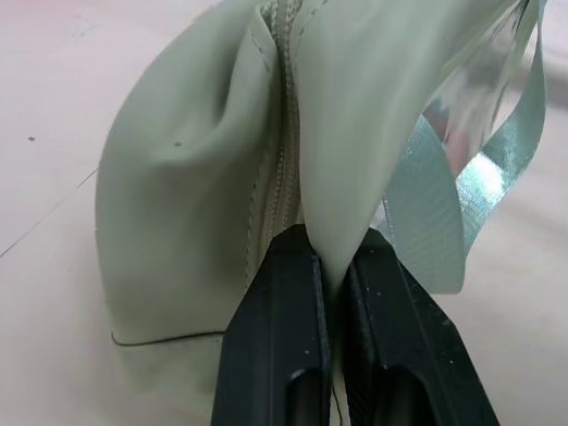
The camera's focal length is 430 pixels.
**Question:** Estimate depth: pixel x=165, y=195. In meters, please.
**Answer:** 0.10 meters

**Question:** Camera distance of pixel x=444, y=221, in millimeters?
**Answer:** 129 millimeters

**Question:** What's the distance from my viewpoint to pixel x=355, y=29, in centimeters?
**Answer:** 8 centimeters

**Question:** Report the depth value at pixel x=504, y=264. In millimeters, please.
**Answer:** 241 millimeters

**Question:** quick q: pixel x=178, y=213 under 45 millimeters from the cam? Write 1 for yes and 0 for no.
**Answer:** 0

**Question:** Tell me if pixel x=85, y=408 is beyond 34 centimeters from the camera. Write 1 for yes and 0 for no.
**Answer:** 0

